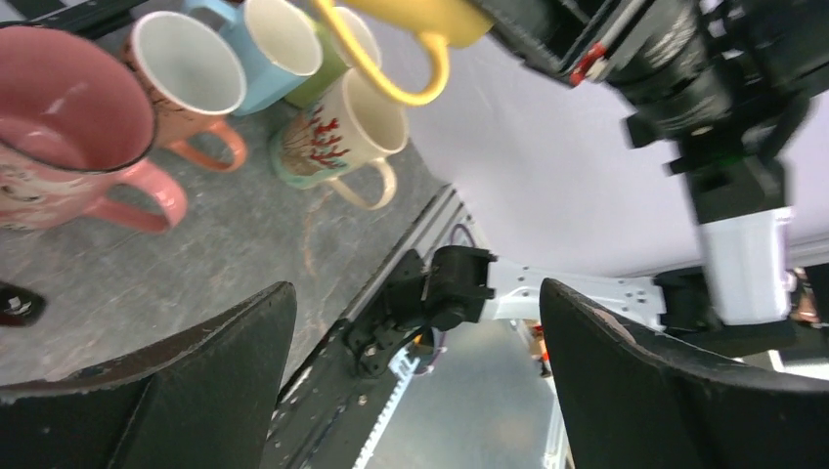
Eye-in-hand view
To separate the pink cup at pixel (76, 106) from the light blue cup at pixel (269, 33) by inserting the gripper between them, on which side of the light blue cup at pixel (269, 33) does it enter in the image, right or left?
Left.
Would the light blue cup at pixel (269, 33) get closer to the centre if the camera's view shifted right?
No.
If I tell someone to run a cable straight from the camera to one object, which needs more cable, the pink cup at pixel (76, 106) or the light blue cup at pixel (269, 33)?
The light blue cup.
